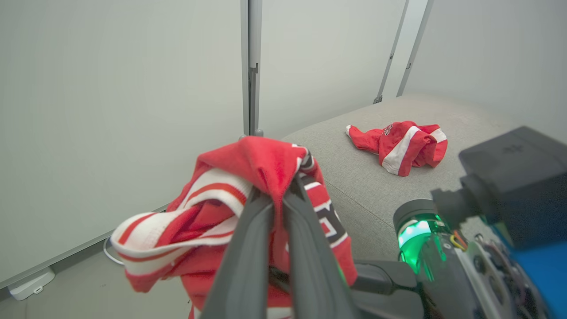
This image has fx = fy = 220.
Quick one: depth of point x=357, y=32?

~40 in

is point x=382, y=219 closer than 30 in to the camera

Yes

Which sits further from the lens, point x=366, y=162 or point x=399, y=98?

Point x=399, y=98

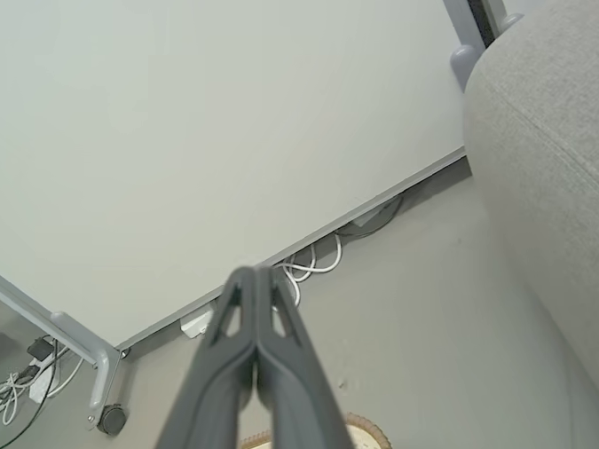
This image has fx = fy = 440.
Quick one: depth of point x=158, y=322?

~38 in

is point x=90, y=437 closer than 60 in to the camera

Yes

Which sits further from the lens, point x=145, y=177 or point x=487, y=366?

Point x=145, y=177

